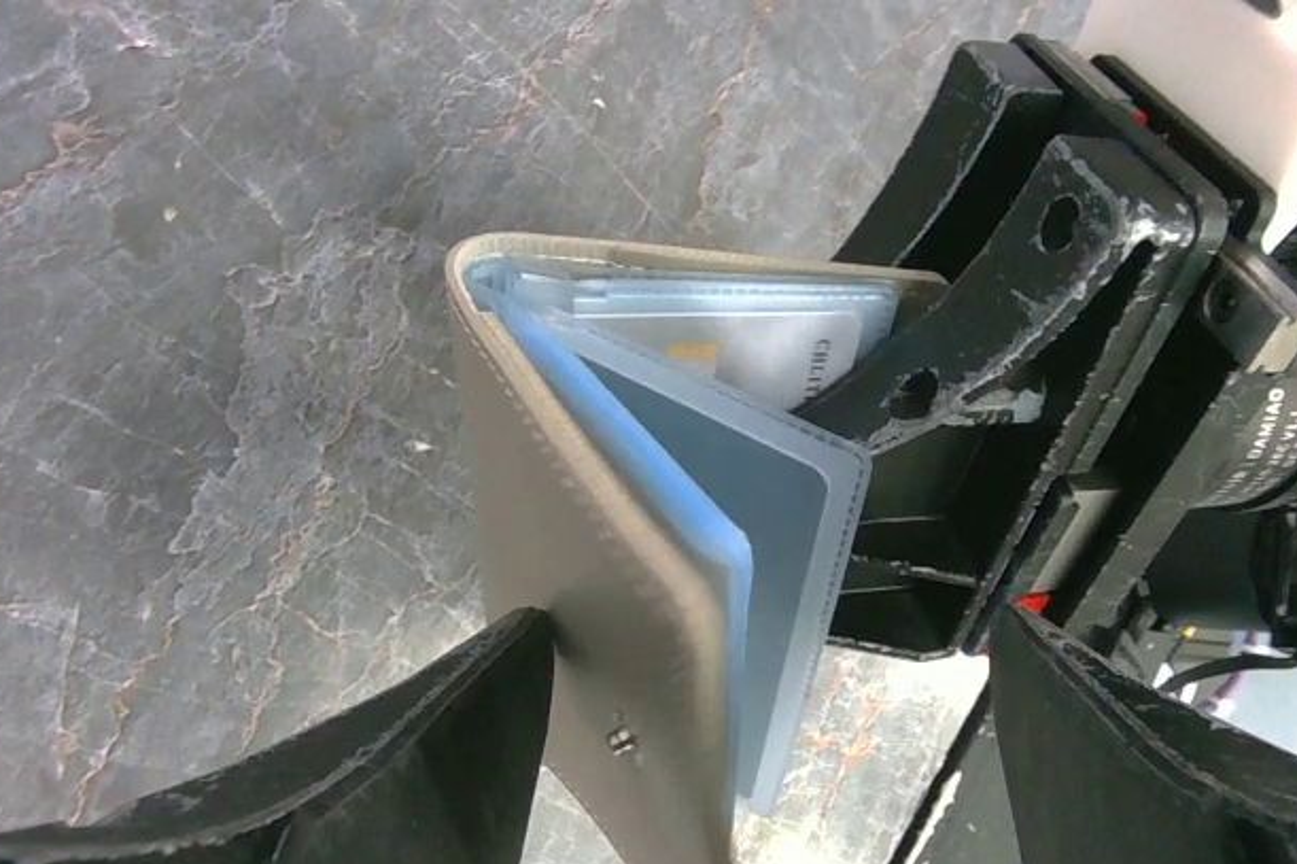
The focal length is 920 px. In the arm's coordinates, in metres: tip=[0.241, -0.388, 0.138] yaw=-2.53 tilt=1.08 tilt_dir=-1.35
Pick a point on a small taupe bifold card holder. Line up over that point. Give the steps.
Small taupe bifold card holder: at (669, 497)
Spot straight below the gripper: (500, 608)
Error right in the picture: about -0.035 m (as if seen from straight overhead; perspective puts the point's pixel right of the landing spot)
Error up in the picture: about 0.017 m
Picture right, in the arm's axes = (cos(yaw), sin(yaw)) = (cos(-2.53), sin(-2.53)) = (-0.819, -0.574)
Picture up, in the arm's axes = (-sin(yaw), cos(yaw)) = (0.574, -0.819)
Move = error right * picture right + error up * picture up = -0.035 * (-0.819, -0.574) + 0.017 * (0.574, -0.819) = (0.038, 0.006) m
New position = tip + move = (0.241, -0.388) + (0.038, 0.006) = (0.279, -0.382) m
Length of the move = sqrt(0.038^2 + 0.006^2) = 0.038 m
Lined up to begin with (within 0.02 m)? 0.038 >= 0.02, so no
